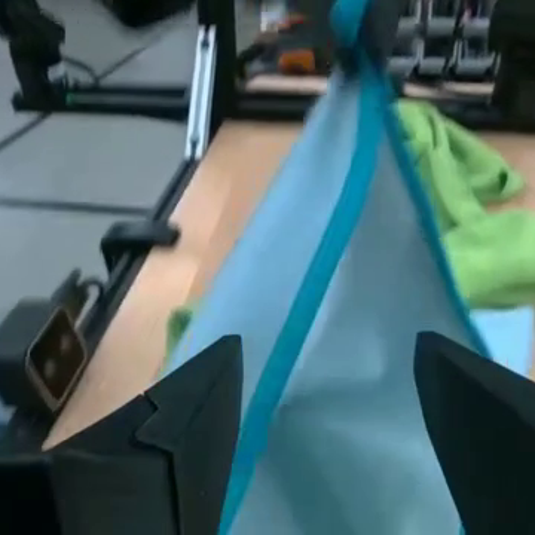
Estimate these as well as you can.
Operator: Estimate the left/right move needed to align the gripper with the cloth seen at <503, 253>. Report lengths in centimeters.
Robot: right: 14.1
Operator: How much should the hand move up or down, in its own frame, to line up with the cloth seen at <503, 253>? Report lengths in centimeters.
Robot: down: 5.0
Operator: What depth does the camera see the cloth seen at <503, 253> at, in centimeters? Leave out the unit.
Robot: 33.0
